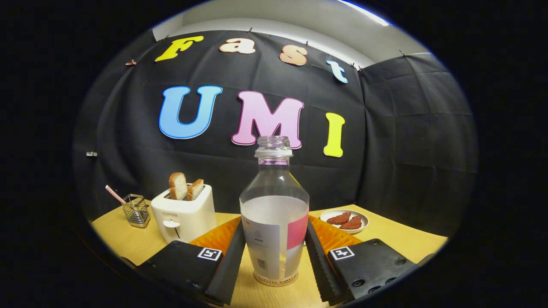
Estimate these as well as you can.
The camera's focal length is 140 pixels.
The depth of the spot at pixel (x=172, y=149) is 47.0 cm.
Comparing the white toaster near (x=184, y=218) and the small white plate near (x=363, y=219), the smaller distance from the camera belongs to the white toaster.
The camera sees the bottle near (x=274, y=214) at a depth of 9.5 cm.
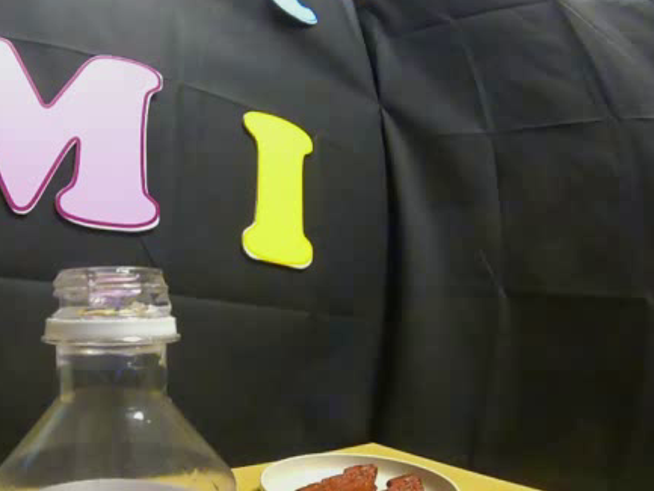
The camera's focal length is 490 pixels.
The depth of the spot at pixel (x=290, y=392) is 77.4 cm.
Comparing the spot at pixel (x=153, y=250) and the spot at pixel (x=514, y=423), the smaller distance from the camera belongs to the spot at pixel (x=153, y=250).
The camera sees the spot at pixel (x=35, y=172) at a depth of 50.0 cm.
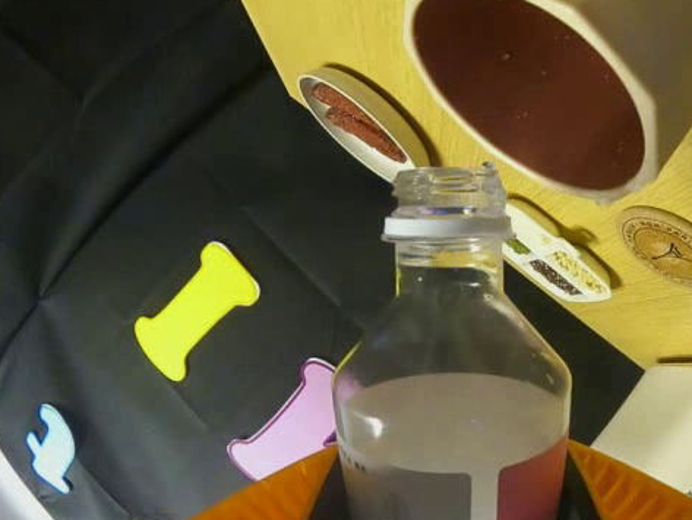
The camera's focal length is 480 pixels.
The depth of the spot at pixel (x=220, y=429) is 80.8 cm.
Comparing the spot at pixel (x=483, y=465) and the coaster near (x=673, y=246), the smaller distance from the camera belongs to the spot at pixel (x=483, y=465).
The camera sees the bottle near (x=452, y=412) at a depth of 9.7 cm.
